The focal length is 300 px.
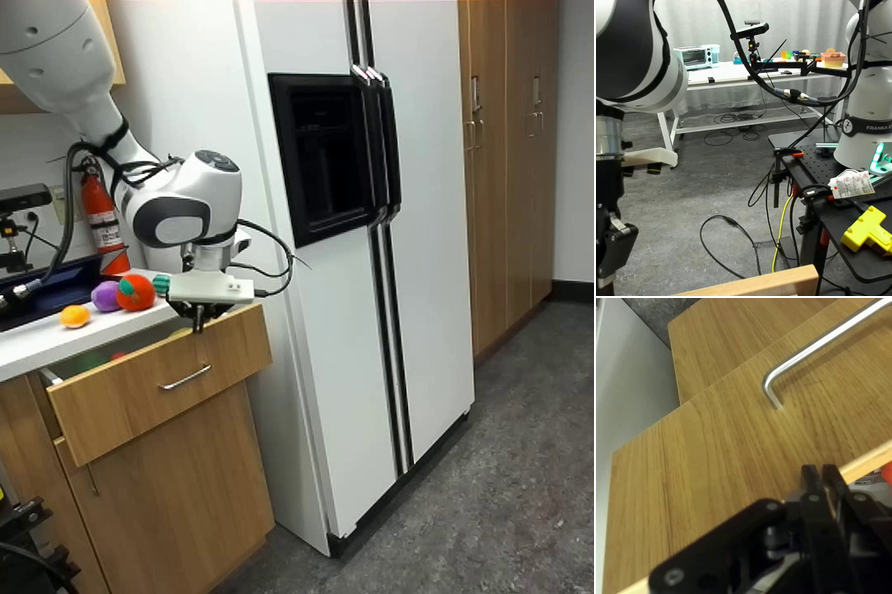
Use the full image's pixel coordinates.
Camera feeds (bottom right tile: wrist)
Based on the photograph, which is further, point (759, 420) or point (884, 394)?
point (759, 420)

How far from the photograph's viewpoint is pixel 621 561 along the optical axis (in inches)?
8.96

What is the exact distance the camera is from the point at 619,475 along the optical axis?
0.292 metres

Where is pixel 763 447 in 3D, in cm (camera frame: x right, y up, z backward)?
(1.4, -0.1, -21.1)

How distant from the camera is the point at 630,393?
553 mm

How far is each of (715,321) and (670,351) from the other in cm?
29.7

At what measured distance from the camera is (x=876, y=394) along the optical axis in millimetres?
182

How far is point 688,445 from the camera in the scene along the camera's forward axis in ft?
0.844

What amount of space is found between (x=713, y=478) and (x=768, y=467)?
0.148 ft

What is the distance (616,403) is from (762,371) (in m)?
0.325

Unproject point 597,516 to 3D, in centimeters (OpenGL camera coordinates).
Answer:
(-14.9, -7.3, -31.9)

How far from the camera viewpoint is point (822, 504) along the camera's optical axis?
0.121m

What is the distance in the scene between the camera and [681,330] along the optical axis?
28.47 inches

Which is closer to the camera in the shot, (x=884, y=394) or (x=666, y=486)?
(x=884, y=394)

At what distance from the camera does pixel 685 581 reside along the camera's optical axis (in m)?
0.085

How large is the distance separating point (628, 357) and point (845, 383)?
21.85 inches

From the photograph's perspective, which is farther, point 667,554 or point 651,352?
point 651,352
